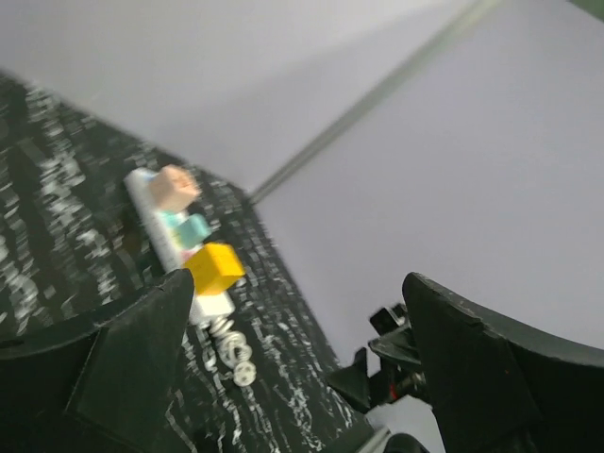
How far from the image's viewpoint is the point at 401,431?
0.861 m

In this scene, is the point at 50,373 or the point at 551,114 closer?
the point at 50,373

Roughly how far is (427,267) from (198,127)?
63.6 centimetres

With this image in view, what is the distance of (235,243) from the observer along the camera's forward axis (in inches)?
33.54

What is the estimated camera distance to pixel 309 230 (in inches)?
41.12

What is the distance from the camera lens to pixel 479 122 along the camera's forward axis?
34.63 inches

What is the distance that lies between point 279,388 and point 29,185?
19.05 inches

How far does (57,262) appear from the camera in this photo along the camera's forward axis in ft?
1.429

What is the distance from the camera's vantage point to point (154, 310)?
108mm

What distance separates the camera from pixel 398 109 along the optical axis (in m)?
0.980

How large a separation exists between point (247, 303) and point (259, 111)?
1.535ft

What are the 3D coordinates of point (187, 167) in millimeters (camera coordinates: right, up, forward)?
(-287, 155, 909)

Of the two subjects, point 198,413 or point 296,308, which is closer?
point 198,413

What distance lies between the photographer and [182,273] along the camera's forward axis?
0.134 m

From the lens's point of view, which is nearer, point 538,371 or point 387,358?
point 538,371

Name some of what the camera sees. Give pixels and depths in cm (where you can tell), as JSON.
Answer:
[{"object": "socket", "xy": [151, 209], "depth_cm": 61.2}, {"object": "pink block", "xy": [176, 186], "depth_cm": 60.0}, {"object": "knotted white cord", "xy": [232, 351]}, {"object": "teal block", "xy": [194, 229], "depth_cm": 61.0}]

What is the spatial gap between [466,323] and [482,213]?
2.772 ft

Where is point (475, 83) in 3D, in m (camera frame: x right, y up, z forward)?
(0.422, 0.360, 0.896)
